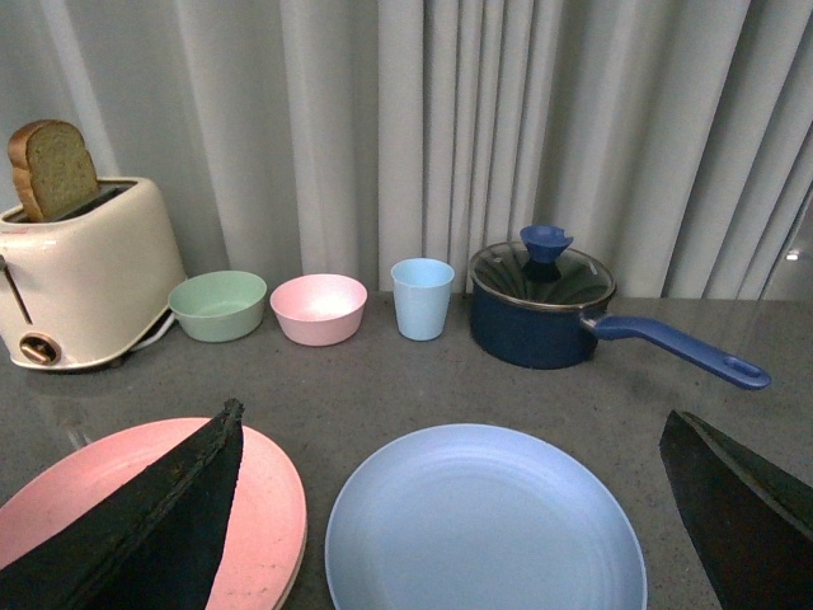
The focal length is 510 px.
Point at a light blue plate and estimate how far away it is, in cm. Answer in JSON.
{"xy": [461, 515], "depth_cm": 39.8}
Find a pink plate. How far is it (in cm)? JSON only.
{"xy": [263, 549], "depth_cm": 35.9}
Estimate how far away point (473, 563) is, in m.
0.363
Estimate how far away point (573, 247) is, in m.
0.697
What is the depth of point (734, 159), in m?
0.609
